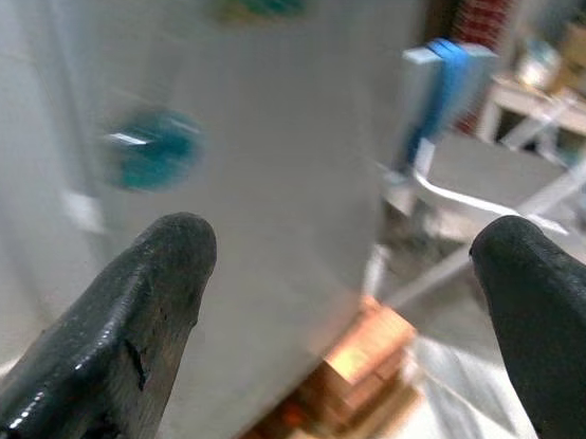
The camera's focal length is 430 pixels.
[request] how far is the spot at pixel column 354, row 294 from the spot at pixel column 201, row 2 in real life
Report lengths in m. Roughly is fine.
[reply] roughly 0.58 m
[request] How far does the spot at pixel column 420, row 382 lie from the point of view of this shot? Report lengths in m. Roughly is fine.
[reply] roughly 0.96 m
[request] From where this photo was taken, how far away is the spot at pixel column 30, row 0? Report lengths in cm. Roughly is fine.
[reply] roughly 27 cm
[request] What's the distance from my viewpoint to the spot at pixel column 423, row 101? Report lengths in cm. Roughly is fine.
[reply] roughly 102 cm
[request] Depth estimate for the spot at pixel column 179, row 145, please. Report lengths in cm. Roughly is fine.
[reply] roughly 32 cm
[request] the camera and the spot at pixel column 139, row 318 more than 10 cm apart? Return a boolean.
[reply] false
